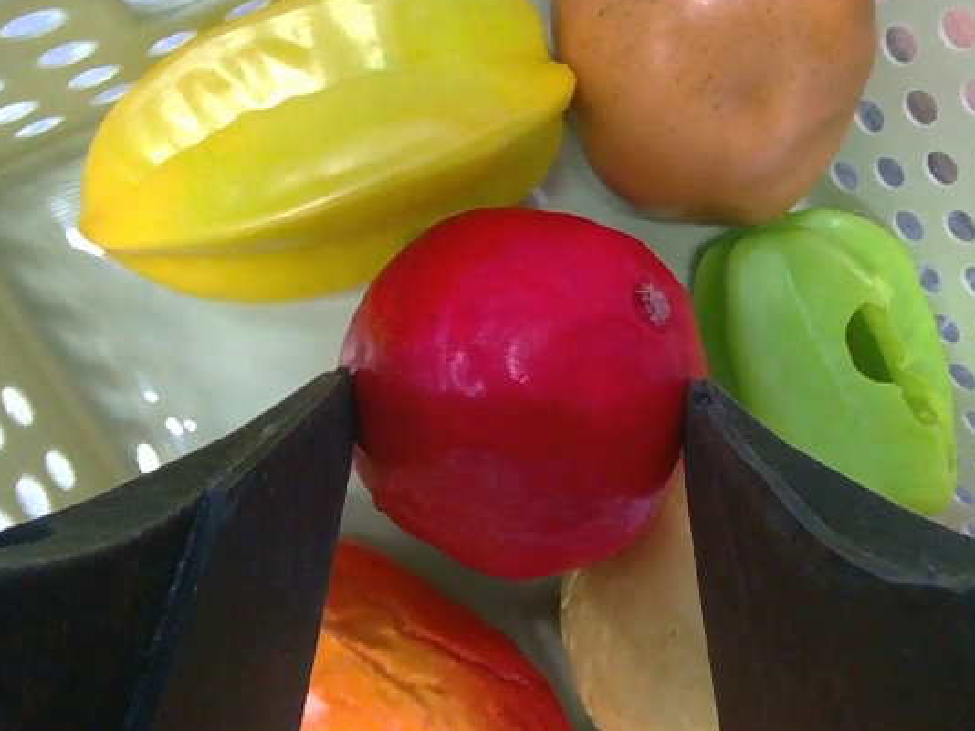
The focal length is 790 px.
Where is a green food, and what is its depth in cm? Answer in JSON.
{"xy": [826, 353], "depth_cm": 18.2}
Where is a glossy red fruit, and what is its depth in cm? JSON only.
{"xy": [524, 357], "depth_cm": 12.9}
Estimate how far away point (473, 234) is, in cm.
14.3
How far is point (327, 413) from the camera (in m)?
0.13
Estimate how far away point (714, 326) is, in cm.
20.1
